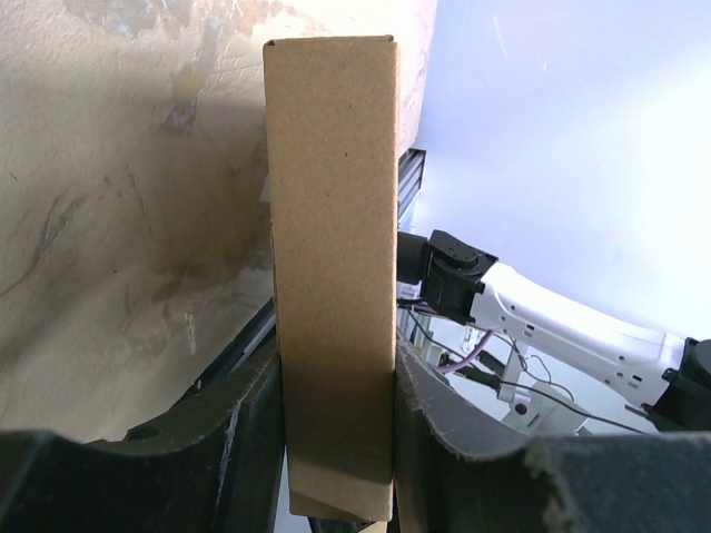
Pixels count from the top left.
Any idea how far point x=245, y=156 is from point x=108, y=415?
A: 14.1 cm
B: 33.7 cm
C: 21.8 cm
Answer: A
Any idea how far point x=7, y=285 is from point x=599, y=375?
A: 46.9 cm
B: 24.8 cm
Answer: A
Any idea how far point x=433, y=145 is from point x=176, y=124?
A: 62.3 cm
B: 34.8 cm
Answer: A
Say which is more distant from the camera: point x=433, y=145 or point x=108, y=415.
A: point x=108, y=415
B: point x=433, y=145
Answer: B
